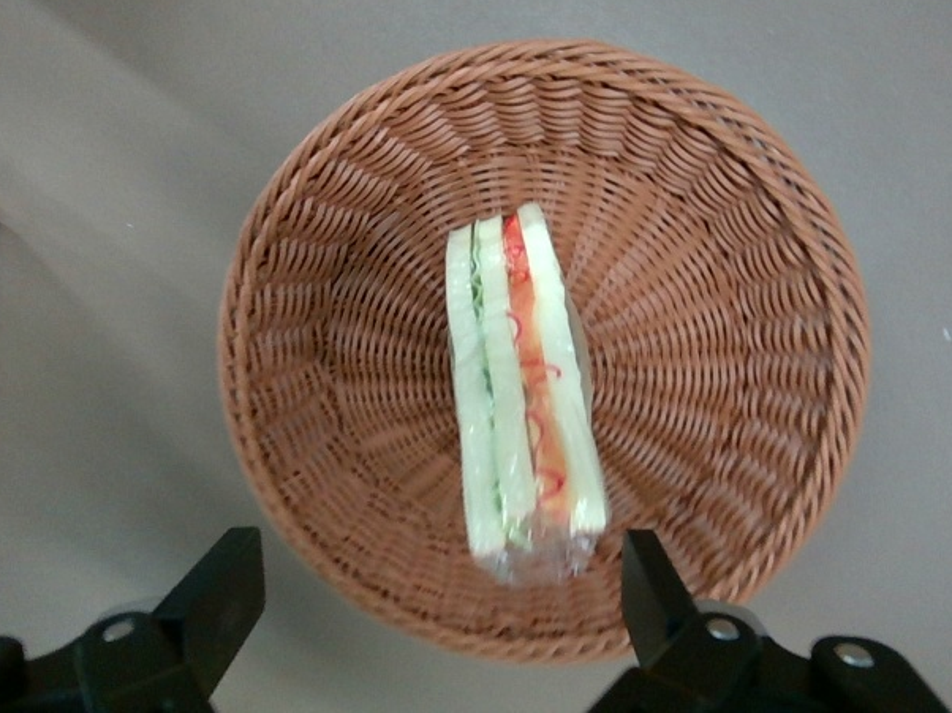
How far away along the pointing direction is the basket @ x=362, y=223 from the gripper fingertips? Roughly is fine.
16cm
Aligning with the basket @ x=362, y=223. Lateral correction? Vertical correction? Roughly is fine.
5cm left and 9cm up
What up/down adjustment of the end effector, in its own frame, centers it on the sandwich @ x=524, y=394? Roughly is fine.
2cm up
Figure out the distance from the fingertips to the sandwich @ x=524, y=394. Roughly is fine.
8cm
